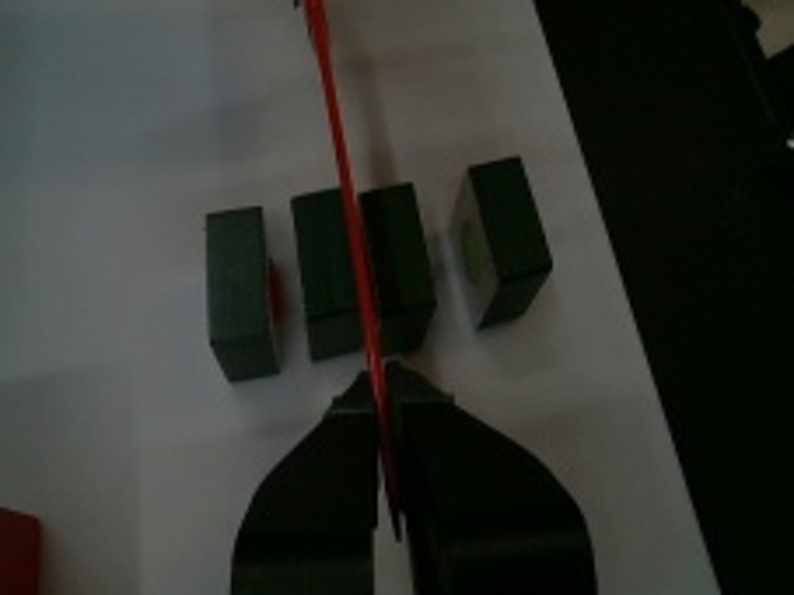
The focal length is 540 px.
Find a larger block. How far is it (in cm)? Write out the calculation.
Location: (239, 299)
Edges: (206, 297), (269, 291)
Size in the image = sqrt((269 - 206)^2 + (297 - 291)^2) = 63 px
Real size: about 2.0 cm
Depth = focal length * real size / size in the image = 540 * 2.0 / 63 = 17.1 cm
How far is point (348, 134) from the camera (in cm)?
22.8
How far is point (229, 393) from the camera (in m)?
0.192
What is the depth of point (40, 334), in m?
0.199
